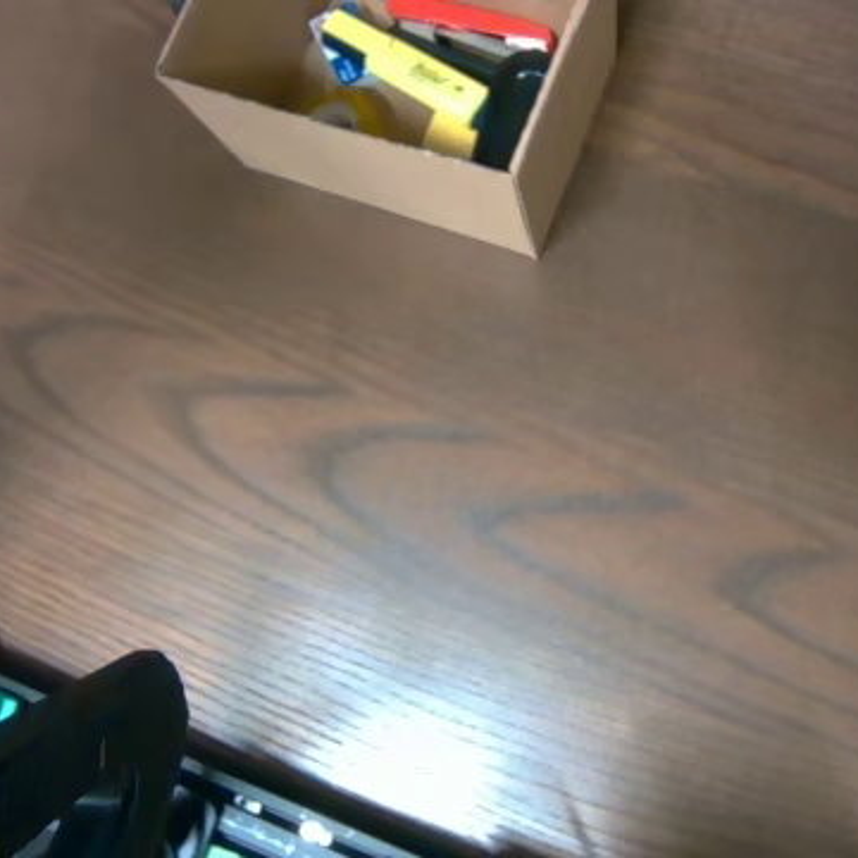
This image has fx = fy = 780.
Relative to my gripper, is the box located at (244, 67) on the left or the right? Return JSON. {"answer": "left"}
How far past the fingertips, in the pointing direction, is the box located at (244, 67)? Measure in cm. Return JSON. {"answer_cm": 40}
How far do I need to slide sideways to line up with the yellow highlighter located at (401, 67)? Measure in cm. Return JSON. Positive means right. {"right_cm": -8}
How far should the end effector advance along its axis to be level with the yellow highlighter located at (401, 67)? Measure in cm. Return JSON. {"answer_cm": 41}
